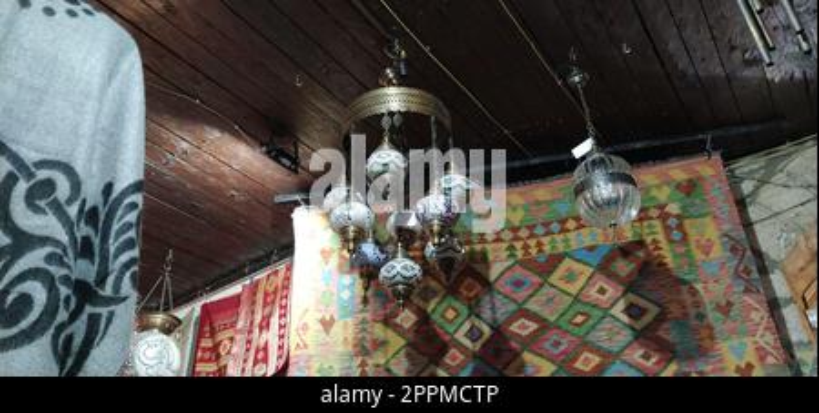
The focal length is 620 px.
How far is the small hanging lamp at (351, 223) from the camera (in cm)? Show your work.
Edges: (340, 203), (365, 238)
Actual size ≈ 21.0 cm
Apparent size = √((365 − 340)² + (238 − 203)²) = 43 px
Distance from the camera = focal length × actual size / apparent size = 620 × 21.0 / 43 = 302.8 cm
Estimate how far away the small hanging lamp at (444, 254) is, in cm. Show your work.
Edges: (429, 240), (458, 271)
Actual size ≈ 25.9 cm
Apparent size = √((458 − 429)² + (271 − 240)²) = 42 px
Distance from the camera = focal length × actual size / apparent size = 620 × 25.9 / 42 = 382.3 cm
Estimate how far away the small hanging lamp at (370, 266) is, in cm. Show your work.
Edges: (386, 251), (362, 288)
Actual size ≈ 24.3 cm
Apparent size = √((386 − 362)² + (288 − 251)²) = 44 px
Distance from the camera = focal length × actual size / apparent size = 620 × 24.3 / 44 = 342.4 cm
